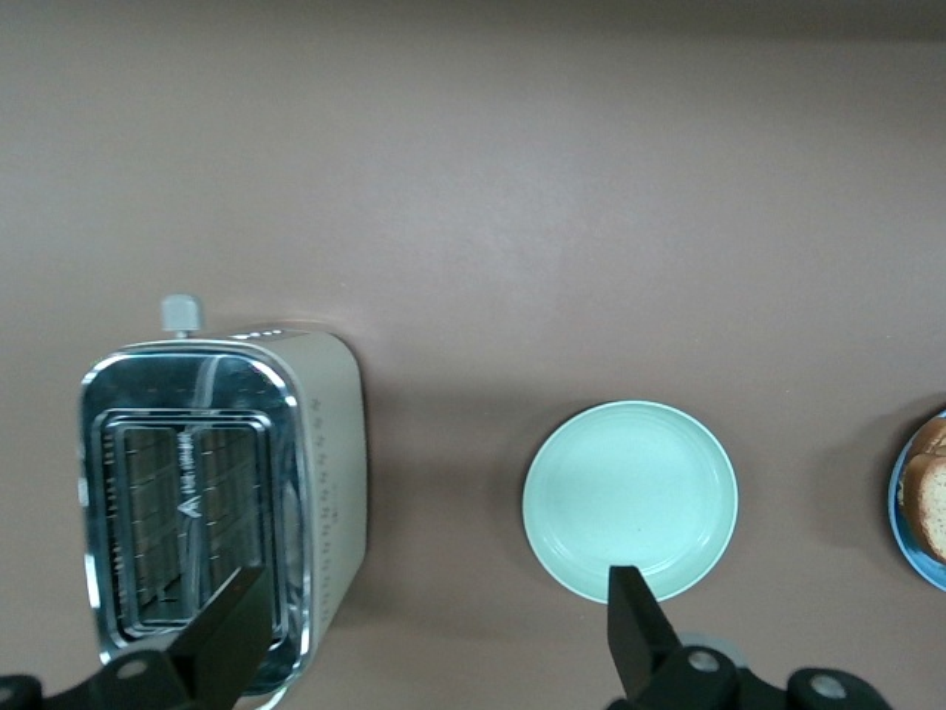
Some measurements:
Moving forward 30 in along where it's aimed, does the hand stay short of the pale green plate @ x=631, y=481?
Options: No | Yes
No
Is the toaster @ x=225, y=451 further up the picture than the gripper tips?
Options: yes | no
yes
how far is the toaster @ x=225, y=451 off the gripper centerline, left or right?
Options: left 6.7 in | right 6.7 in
left 6.7 in
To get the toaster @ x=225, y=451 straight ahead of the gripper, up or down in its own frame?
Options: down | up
down
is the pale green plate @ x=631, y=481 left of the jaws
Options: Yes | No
No
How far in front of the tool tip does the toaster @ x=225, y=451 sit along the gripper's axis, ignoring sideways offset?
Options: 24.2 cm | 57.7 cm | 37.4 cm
24.2 cm
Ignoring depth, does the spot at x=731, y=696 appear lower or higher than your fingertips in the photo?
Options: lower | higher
lower
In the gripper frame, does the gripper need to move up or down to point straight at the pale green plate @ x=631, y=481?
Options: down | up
down
